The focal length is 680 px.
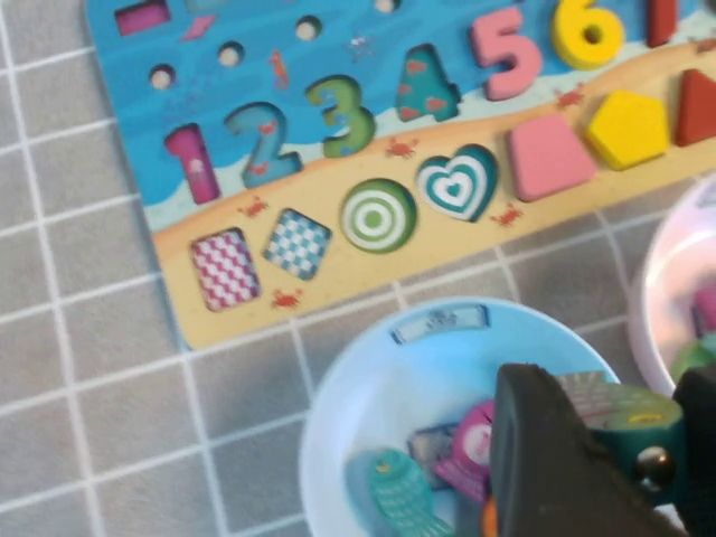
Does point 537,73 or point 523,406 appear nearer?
point 523,406

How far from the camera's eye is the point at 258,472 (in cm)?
29.6

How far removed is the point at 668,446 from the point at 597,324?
0.695ft

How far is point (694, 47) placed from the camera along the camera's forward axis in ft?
1.12

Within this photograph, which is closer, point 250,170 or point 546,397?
point 546,397

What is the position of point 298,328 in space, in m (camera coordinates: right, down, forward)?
(-0.028, 0.024, 0.314)

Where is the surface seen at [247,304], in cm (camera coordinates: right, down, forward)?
(-5.2, 1.3, 31.5)

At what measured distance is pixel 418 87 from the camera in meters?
0.34

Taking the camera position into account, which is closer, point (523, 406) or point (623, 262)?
point (523, 406)

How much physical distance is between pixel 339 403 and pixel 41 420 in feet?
0.45

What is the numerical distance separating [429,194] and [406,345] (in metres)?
0.08

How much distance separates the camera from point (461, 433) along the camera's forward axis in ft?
0.94

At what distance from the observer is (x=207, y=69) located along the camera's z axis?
34.7 centimetres

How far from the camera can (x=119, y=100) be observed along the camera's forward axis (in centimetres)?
34.3

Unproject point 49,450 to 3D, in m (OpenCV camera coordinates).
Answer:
(-0.136, 0.076, 0.302)

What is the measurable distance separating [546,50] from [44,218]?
262 millimetres

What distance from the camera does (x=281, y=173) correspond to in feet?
1.09

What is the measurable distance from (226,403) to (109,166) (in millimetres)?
134

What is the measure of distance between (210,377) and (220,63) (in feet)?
0.52

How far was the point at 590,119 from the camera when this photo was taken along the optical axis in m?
0.33

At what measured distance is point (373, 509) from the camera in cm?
28.3
